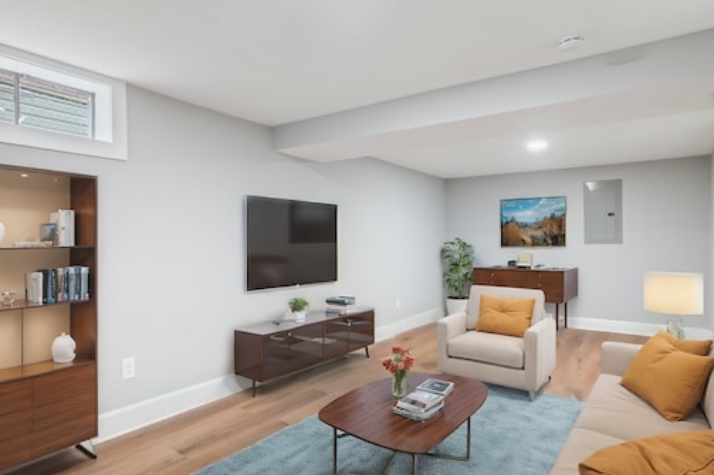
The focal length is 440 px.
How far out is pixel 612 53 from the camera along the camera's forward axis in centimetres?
273

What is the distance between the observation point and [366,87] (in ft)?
10.6

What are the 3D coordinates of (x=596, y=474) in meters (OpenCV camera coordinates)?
(0.68, 0.67, 1.32)

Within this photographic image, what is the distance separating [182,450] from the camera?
276 cm

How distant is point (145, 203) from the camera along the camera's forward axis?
3178 millimetres

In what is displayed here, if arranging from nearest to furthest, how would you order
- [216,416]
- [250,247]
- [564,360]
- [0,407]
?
[0,407], [216,416], [250,247], [564,360]

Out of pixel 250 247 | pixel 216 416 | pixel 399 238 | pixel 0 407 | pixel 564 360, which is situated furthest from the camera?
pixel 399 238

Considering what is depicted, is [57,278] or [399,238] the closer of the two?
[57,278]

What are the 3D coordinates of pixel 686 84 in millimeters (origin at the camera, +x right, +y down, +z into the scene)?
(1820, -852, 2599)

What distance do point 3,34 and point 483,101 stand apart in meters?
2.91

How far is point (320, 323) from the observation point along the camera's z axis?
4.18 metres

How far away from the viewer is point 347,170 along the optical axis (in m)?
5.29

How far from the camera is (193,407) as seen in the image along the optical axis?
11.3ft

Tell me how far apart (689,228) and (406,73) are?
5.06 meters

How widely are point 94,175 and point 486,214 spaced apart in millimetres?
6006

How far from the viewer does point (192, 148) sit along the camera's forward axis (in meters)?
3.51

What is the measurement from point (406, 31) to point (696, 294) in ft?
8.38

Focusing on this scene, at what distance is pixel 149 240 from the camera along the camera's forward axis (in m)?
3.21

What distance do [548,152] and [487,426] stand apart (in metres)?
3.59

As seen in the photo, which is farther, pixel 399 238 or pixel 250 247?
pixel 399 238

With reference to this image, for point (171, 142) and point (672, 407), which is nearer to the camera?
point (672, 407)

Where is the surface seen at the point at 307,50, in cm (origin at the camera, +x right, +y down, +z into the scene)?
(-30, -110, 260)

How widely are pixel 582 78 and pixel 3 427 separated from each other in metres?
3.80
